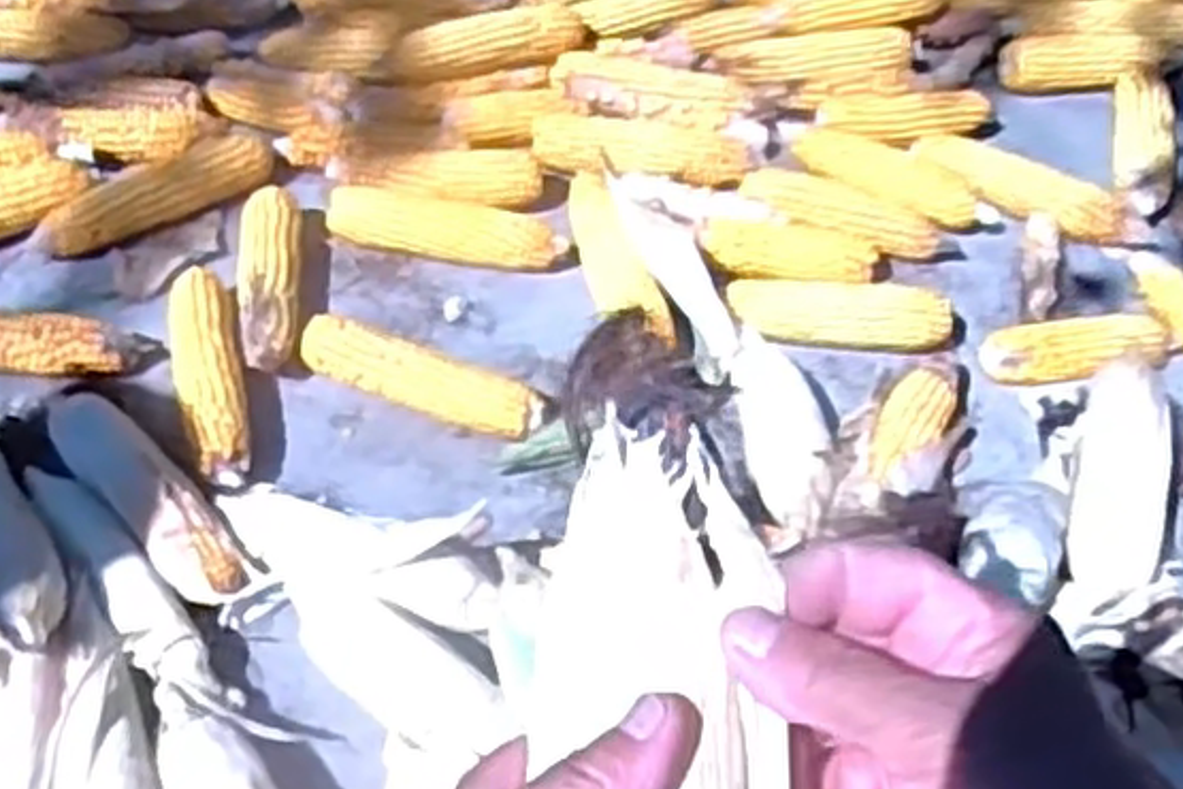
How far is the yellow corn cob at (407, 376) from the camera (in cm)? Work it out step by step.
Edges: (301, 335), (542, 421)
Physical size ≈ 19.6 cm
Apparent size = √((542 - 301)² + (421 - 335)²) = 256 px
Focal length ≈ 1350 px
Distance = focal length × physical size / apparent size = 1350 × 19.6 / 256 = 103.4 cm
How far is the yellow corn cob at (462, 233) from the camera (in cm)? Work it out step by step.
Edges: (325, 211), (566, 252)
Physical size ≈ 20.8 cm
Apparent size = √((566 - 325)² + (252 - 211)²) = 244 px
Distance = focal length × physical size / apparent size = 1350 × 20.8 / 244 = 115.1 cm
